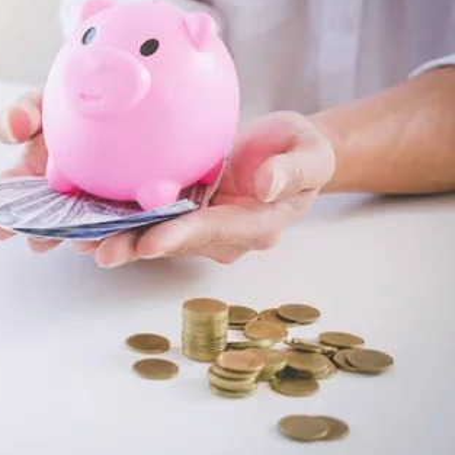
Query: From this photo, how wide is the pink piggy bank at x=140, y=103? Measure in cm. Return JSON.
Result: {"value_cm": 10.0}
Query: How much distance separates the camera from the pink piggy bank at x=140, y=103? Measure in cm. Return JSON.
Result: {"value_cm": 82.6}
